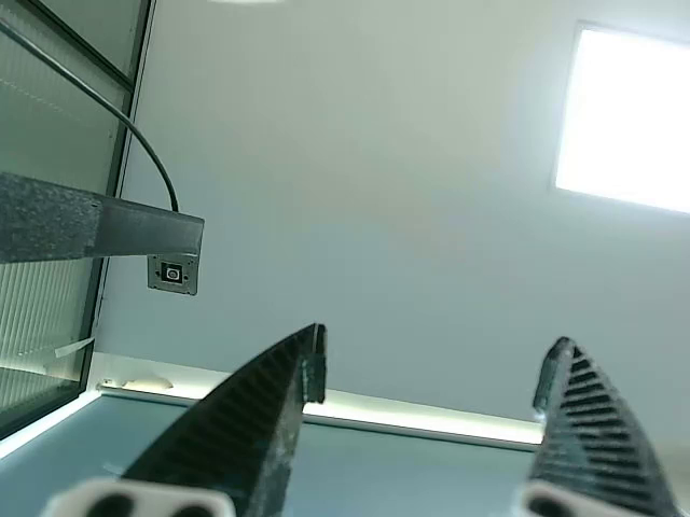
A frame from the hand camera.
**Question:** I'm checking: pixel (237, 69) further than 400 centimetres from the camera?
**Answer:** No

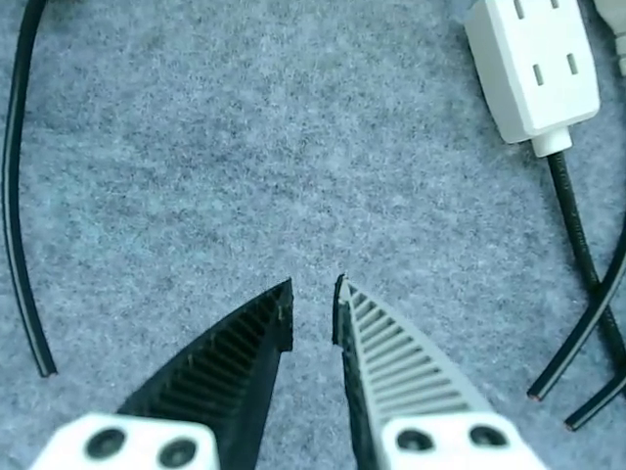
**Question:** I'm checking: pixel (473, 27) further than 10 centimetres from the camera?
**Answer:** Yes

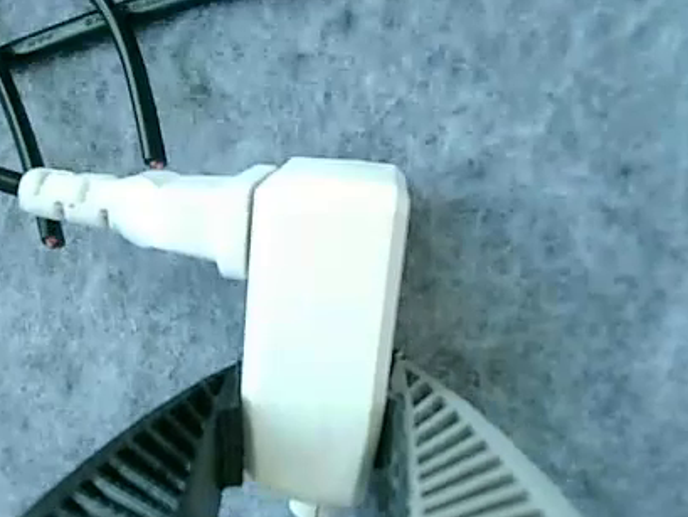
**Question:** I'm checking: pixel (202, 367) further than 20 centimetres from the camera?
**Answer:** No

